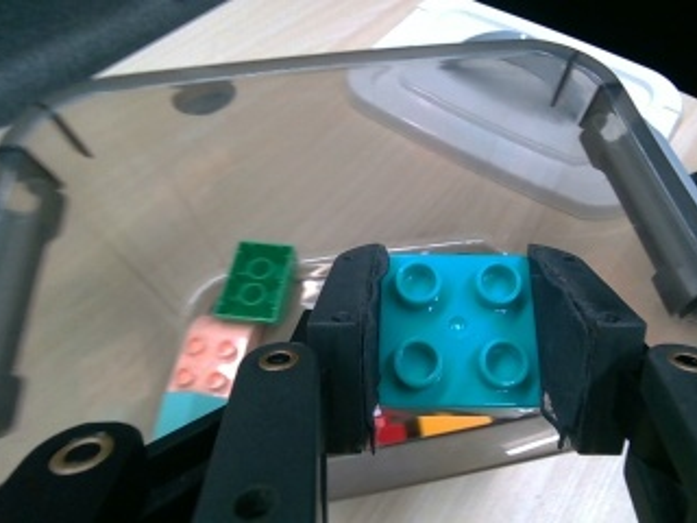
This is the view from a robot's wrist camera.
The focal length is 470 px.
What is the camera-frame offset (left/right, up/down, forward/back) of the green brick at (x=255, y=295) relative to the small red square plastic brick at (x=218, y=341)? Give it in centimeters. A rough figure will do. right 1 cm, up 2 cm, forward 2 cm
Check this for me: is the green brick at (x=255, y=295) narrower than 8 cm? yes
